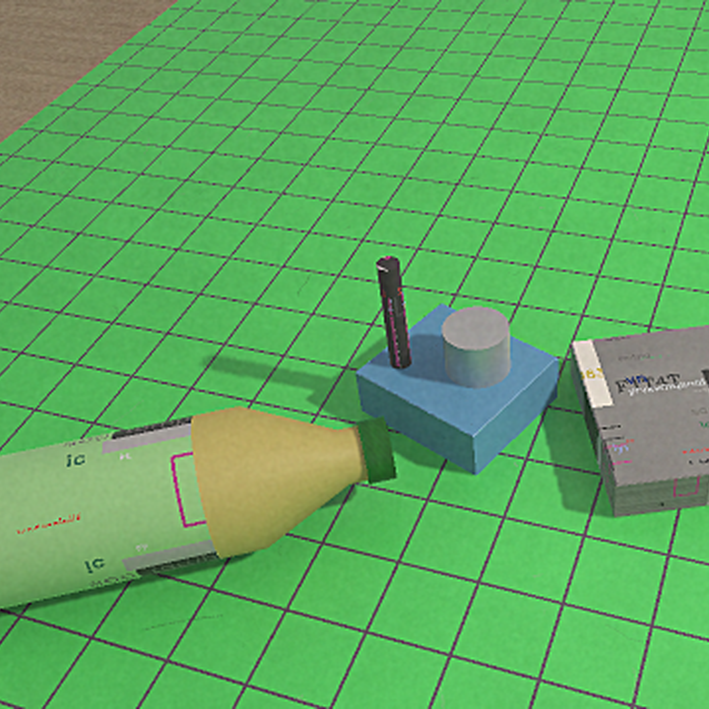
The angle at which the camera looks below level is 41 deg.
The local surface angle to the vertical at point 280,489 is 26 deg.
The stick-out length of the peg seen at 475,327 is 26 millimetres.
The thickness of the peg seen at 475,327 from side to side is 33 millimetres.
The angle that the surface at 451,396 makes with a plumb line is 90 deg.
